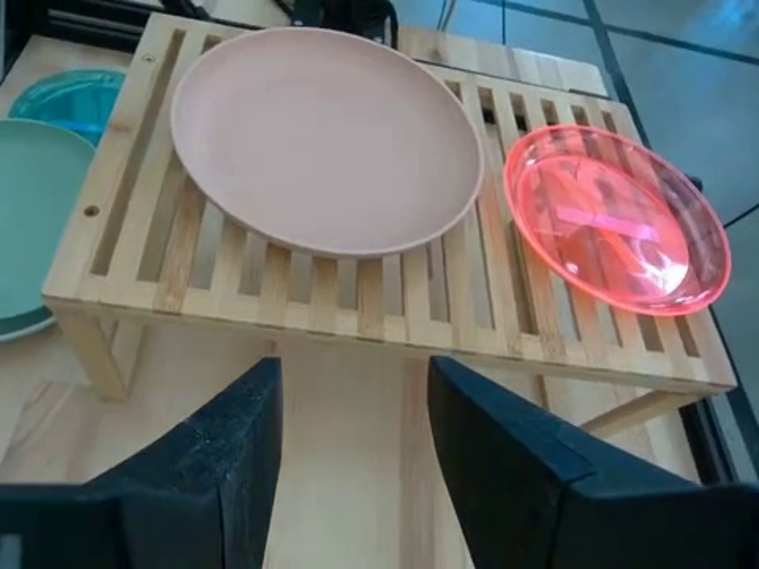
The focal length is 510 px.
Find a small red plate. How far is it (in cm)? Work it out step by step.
Location: (617, 220)
Edges: (508, 157), (724, 283)
Size in pixels = √((724 − 508)² + (283 − 157)²) = 250 px
Actual size ≈ 15.3 cm
Depth = focal length × actual size / size in pixels = 510 × 15.3 / 250 = 31.2 cm
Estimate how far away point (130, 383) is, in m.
0.406
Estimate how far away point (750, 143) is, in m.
2.218
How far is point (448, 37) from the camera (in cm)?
74.4
